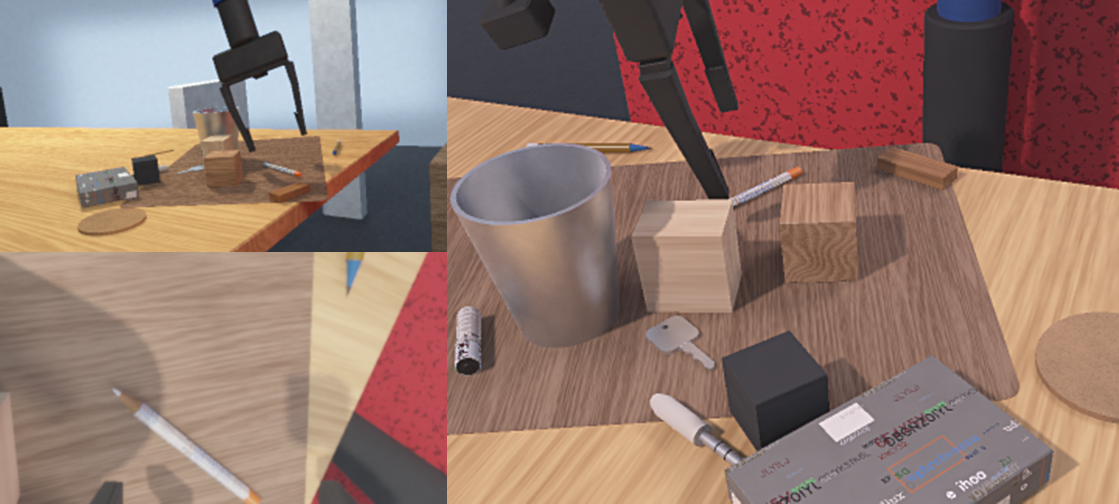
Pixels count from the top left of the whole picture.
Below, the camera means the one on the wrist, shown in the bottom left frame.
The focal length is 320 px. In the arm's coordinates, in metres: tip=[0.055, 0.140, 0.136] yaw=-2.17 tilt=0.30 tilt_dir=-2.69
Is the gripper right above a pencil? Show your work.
Pencil: at (189, 448)
Spot straight below the gripper: (194, 436)
Offset right in the image ≈ -0.005 m
Offset up in the image ≈ -0.001 m
Image right, in the arm's axes = (cos(yaw), sin(yaw)) = (cos(-2.17), sin(-2.17)) = (-0.564, -0.826)
Image up, in the arm's axes = (-sin(yaw), cos(yaw)) = (0.826, -0.564)
Move = offset right × image right + offset up × image up = -0.005 × (-0.564, -0.826) + (-0.001) × (0.826, -0.564) = (0.002, 0.005) m
New position = tip + move = (0.055, 0.140) + (0.002, 0.005) = (0.057, 0.145) m
Distance to move = √(0.002² + 0.005²) = 0.005 m
Lined up (within 0.02 m)? 0.005 < 0.02, so yes
